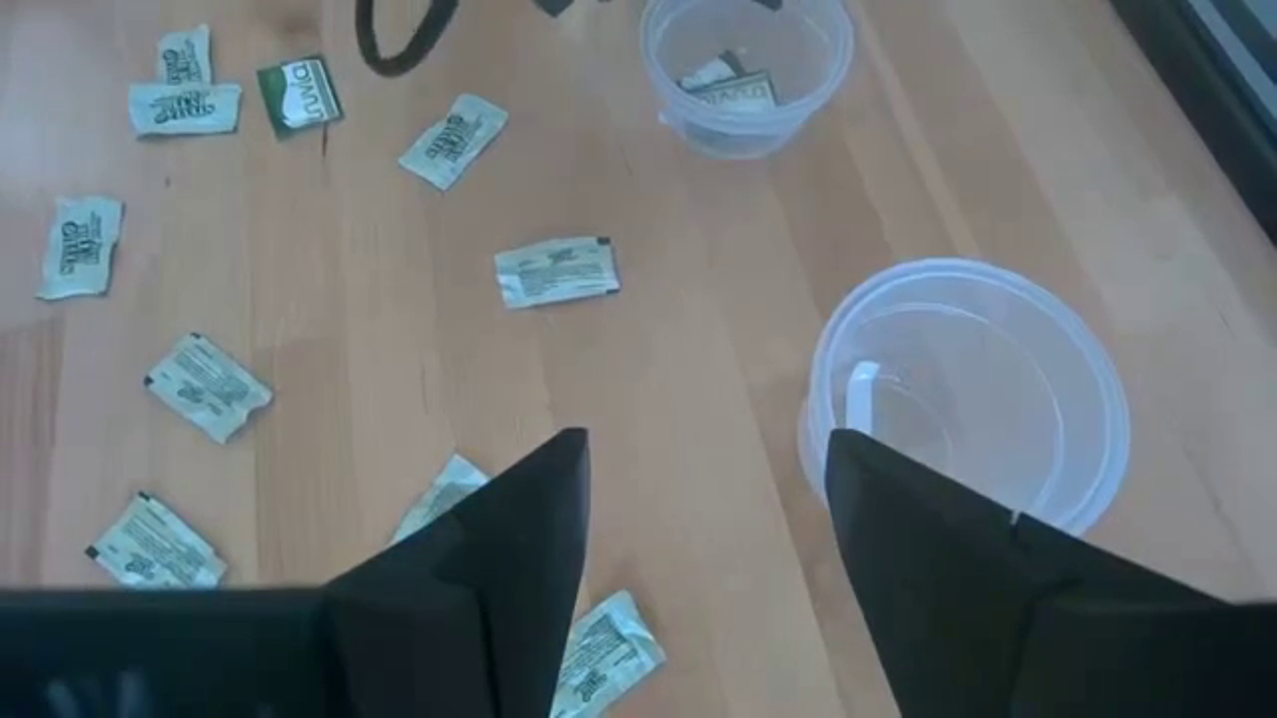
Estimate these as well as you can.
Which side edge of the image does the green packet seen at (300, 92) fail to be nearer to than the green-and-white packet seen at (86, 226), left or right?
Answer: left
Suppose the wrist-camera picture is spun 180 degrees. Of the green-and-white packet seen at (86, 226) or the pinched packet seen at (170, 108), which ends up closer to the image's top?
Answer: the green-and-white packet
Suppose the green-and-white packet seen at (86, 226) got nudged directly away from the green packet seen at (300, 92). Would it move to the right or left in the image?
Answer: left
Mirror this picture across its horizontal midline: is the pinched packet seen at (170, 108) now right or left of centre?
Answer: left
